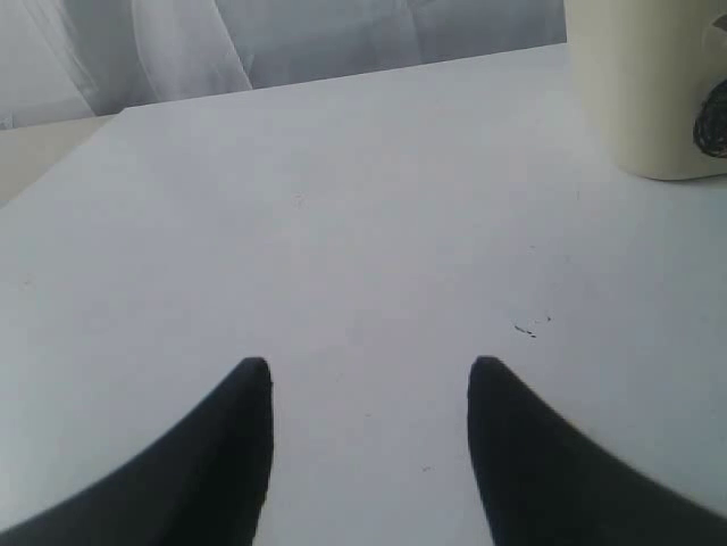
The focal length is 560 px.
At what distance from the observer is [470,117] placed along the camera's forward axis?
0.562 m

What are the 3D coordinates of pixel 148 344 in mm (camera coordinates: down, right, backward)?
(63, -140, -369)

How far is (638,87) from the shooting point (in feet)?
1.168

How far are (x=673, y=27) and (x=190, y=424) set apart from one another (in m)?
0.341

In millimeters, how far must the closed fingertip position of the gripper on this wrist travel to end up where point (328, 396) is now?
186

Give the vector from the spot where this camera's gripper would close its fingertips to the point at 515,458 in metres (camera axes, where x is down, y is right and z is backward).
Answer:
(0.001, 0.022, 0.031)

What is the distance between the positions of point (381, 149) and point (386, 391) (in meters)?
0.306

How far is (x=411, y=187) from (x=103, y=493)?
413 mm

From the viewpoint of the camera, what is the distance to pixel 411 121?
0.589 m

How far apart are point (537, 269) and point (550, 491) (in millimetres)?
286

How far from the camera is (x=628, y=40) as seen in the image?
338mm

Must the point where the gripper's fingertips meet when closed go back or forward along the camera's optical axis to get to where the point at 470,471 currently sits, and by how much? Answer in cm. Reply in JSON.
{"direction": "forward", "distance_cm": 12.6}

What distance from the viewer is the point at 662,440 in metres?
0.238

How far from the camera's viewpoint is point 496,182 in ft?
1.458

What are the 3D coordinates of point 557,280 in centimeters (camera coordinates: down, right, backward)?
(1.9, 11.6, -33.4)

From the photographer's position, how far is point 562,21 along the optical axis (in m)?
0.679

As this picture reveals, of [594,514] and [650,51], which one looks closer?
[594,514]

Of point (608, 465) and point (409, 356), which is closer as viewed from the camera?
point (608, 465)

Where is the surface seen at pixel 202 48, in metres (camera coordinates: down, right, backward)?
(-0.275, -0.219, -0.777)

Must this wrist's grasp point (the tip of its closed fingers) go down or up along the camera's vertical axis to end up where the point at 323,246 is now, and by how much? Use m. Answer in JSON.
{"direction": "up", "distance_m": 0.033}

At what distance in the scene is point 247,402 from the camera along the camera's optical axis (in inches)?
3.84

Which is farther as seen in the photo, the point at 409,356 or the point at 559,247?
the point at 559,247

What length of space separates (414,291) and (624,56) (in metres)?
0.195

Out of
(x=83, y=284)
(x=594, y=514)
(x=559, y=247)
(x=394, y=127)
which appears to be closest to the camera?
(x=594, y=514)

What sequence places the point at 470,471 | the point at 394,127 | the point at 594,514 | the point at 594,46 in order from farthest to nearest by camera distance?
1. the point at 394,127
2. the point at 594,46
3. the point at 470,471
4. the point at 594,514

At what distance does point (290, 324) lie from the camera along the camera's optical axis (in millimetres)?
354

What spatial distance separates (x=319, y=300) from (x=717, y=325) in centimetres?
22.2
